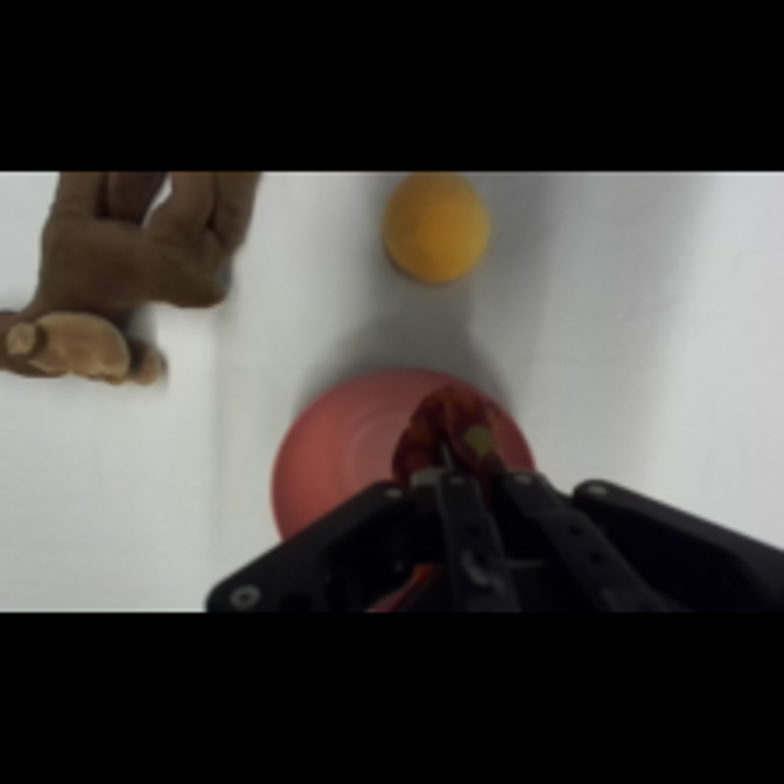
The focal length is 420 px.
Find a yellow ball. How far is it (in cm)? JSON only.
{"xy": [435, 225], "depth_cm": 24.8}
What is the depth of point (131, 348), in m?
0.30
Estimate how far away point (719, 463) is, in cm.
33.5
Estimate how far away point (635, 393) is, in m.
0.32
